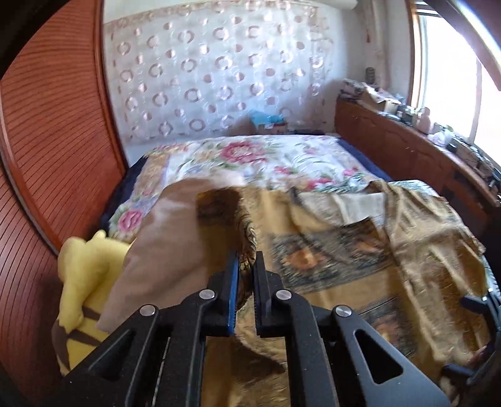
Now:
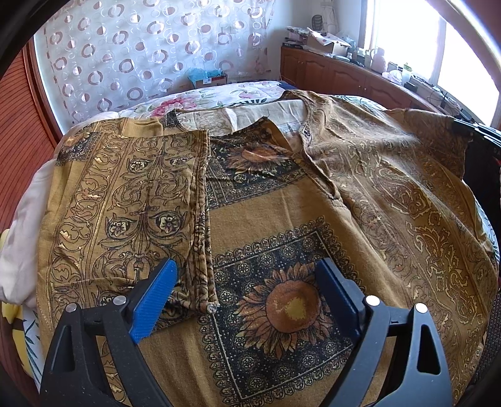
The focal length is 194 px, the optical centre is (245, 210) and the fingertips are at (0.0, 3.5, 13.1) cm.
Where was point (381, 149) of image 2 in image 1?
[430, 240]
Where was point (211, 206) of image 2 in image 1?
[343, 281]
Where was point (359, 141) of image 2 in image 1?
[419, 235]
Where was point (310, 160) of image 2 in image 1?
[393, 253]
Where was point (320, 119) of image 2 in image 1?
[396, 215]
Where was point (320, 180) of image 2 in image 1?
[398, 268]
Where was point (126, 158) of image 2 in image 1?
[274, 235]
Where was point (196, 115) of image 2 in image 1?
[312, 196]
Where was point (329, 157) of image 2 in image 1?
[403, 250]
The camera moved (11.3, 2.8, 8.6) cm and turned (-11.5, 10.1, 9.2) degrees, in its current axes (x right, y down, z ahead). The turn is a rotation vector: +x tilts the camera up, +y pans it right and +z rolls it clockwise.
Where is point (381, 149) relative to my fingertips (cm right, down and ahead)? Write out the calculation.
Match in image 1: (430, 240)
Lens distortion: too large to triangulate
Depth by eye ≈ 17.8 cm
Right of the camera ≈ 15.9 cm
Down from the camera ≈ -7.1 cm
From the fingertips = (right, down, depth) − fingertips = (15.9, -7.1, 17.8) − (0.0, 3.5, 13.1) = (15.9, -10.6, 4.7) cm
Between the fingers? no
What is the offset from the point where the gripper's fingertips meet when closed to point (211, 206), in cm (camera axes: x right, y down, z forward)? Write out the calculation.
Match in image 1: (343, 281)
Lens distortion: too large to triangulate
Depth by eye ≈ 14.0 cm
Right of the camera = (x − centre x) × depth / focal length = (211 − 245) × 14.0 / 194 = -2.5 cm
Down from the camera = (y − centre y) × depth / focal length = (206 − 210) × 14.0 / 194 = -0.3 cm
From the fingertips = (right, down, depth) − fingertips = (-2.5, -0.3, 14.0) − (0.0, 3.5, 13.1) = (-2.5, -3.8, 0.9) cm
Between the fingers? no
